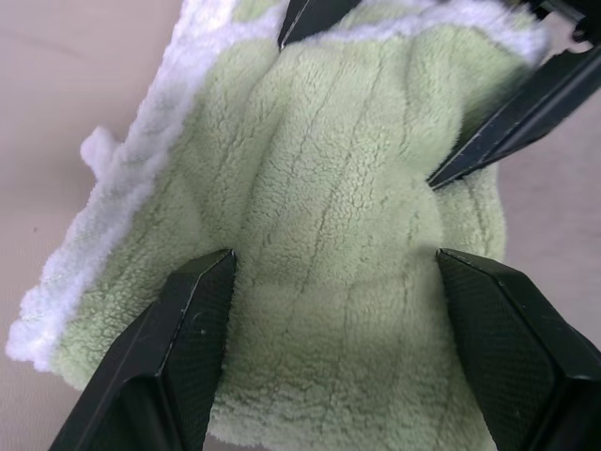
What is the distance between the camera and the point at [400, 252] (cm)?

I'd estimate 9.8 centimetres.

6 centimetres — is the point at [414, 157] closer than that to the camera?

no

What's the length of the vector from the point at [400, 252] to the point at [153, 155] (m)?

approx 0.071 metres

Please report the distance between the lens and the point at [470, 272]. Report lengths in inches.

The point at [470, 272] sits about 3.2 inches away.

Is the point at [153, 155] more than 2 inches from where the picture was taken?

yes

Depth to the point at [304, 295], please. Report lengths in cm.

9.0 centimetres from the camera.

